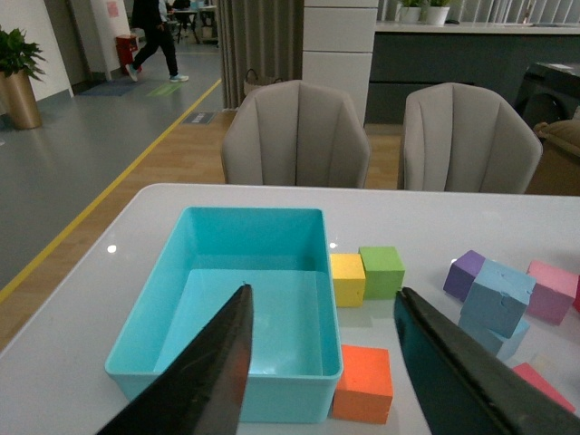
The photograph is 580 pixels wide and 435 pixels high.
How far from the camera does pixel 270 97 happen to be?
984 millimetres

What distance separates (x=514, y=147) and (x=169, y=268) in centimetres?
95.8

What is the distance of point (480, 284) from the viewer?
442mm

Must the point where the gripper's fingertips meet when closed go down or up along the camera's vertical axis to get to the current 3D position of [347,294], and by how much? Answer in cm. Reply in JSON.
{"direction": "down", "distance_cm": 8.7}

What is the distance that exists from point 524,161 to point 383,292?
2.323 ft

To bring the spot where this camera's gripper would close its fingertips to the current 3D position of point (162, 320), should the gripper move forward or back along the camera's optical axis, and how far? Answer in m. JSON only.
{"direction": "forward", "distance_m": 0.395}

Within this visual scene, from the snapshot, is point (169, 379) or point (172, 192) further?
point (172, 192)

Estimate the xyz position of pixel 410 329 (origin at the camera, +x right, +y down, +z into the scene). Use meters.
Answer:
(0.030, 0.027, 0.090)

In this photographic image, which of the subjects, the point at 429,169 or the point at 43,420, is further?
the point at 429,169

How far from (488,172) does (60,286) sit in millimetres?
1065

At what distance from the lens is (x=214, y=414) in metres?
0.067

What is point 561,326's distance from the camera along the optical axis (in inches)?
21.20

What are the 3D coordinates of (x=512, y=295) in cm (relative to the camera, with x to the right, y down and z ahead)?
(26.3, 8.6, 42.4)

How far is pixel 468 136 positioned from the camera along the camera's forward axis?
99.5cm

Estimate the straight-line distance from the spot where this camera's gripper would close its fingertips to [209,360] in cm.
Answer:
4.0

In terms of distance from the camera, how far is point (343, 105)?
97.6cm

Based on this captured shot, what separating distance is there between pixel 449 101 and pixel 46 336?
3.448 feet

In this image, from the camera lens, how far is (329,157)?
1.010m

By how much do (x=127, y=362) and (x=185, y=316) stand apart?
152mm

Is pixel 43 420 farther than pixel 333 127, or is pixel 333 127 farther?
pixel 333 127

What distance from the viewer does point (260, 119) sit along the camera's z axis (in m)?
0.991

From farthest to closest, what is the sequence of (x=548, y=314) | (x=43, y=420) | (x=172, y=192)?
(x=172, y=192)
(x=548, y=314)
(x=43, y=420)

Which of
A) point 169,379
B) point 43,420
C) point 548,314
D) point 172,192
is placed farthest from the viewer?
point 172,192

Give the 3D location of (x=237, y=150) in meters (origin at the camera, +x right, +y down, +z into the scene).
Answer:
(-0.141, -0.196, 0.988)

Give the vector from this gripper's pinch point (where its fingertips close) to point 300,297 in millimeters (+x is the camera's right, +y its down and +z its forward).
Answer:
(8, 99, 478)

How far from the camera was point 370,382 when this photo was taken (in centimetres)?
39.2

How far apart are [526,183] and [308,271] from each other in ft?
2.479
